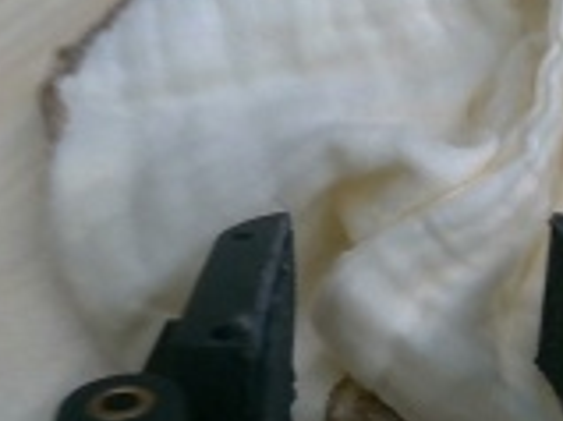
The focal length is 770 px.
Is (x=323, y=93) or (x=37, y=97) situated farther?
(x=37, y=97)

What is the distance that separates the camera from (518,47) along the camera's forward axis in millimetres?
116

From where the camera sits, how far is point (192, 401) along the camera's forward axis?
7.1 centimetres

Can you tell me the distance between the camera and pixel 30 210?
14.4cm

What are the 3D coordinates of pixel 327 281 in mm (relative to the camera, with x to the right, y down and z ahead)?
(6, 9, 100)

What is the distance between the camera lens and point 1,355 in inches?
5.11

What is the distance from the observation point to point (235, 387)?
0.233 ft

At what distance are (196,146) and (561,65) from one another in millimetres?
59

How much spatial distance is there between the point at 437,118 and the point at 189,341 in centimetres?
6.5

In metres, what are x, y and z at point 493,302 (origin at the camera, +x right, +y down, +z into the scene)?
(0.027, 0.012, 0.097)

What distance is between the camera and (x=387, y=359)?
9.6 cm

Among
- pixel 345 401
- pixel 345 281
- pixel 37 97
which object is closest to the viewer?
pixel 345 281

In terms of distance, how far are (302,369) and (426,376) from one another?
0.022 meters

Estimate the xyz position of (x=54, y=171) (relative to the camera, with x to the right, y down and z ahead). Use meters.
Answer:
(-0.038, -0.007, 0.136)

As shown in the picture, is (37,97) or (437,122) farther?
(37,97)

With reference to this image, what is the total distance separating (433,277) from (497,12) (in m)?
0.050

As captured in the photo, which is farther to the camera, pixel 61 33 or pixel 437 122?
pixel 61 33

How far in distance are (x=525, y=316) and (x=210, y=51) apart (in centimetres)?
7.3

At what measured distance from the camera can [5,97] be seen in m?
0.157

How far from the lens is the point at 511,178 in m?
0.097

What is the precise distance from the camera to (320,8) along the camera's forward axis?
135 mm

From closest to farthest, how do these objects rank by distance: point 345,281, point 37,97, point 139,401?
point 139,401 < point 345,281 < point 37,97
